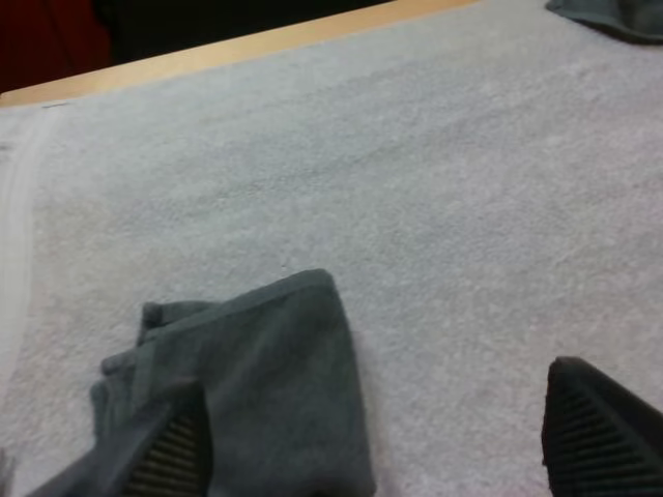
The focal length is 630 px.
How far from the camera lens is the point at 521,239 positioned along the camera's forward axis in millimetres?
348

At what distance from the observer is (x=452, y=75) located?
46.4 centimetres

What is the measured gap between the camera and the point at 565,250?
340 mm

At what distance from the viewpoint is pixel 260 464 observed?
0.26 metres

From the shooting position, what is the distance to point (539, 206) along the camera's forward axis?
364 mm

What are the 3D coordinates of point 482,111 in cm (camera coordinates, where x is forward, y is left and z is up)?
(43.1, -9.3, 10.0)

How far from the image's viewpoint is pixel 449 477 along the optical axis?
262mm

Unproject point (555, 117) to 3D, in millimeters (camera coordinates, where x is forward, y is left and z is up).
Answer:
(418, -139, 93)

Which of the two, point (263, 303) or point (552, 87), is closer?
point (263, 303)

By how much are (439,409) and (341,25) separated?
1.186 ft

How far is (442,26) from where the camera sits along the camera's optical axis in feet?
1.68

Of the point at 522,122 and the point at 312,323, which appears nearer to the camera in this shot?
the point at 312,323

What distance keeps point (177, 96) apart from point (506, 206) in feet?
0.86

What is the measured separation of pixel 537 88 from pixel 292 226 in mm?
205

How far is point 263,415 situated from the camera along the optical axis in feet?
0.89

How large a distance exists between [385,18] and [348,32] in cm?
3.6

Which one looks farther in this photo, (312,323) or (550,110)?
(550,110)

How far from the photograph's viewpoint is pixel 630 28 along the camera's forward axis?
46.6 centimetres

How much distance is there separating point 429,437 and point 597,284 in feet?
0.40

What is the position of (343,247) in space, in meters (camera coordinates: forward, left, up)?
(0.355, 0.001, 0.006)

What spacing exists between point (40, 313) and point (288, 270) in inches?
5.31
